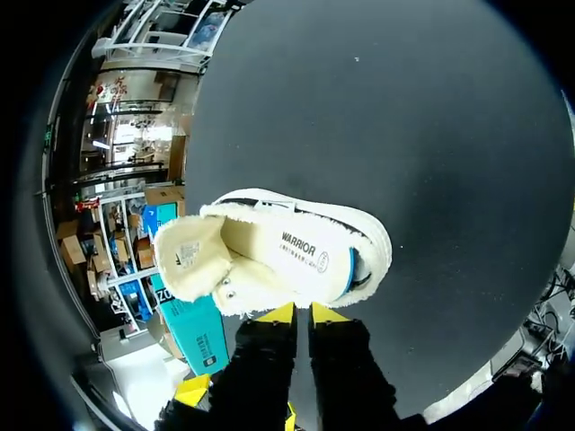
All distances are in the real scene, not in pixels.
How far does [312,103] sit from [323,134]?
4.2 centimetres

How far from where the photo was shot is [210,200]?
347 mm

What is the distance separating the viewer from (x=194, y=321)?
366 millimetres

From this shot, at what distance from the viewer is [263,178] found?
23.5 centimetres

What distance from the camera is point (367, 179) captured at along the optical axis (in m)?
0.15

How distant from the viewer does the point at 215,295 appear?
16.1 cm

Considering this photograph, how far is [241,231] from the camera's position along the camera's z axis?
0.21 m

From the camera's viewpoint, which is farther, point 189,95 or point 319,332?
point 189,95

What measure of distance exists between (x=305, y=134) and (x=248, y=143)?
10.4cm

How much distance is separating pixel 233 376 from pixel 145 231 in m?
2.83

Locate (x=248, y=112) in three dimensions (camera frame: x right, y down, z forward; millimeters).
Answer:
(-77, -175, 237)

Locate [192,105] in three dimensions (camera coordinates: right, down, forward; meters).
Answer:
(-1.739, -2.009, 2.200)

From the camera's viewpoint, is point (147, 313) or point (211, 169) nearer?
point (211, 169)

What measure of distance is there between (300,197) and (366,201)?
7.4 centimetres

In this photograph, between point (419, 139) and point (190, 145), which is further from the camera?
point (190, 145)

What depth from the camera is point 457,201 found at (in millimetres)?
108

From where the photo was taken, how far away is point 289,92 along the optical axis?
186 millimetres

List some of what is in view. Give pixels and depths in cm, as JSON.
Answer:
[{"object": "printed insole", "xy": [302, 246], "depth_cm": 17.3}]
